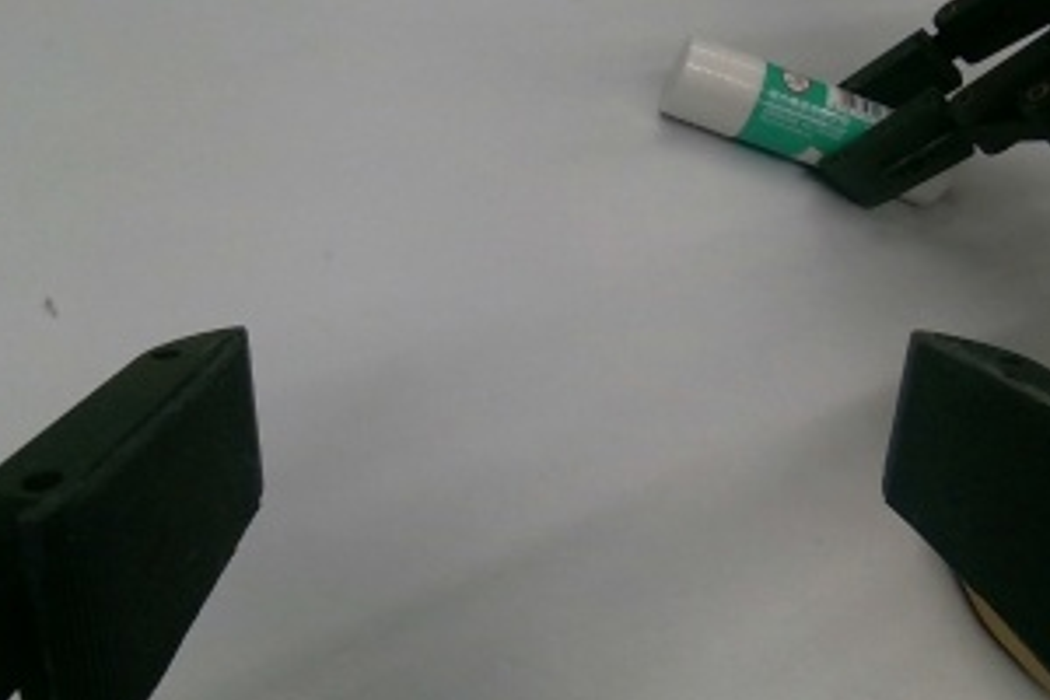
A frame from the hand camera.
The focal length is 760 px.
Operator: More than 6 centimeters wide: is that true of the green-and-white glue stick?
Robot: No
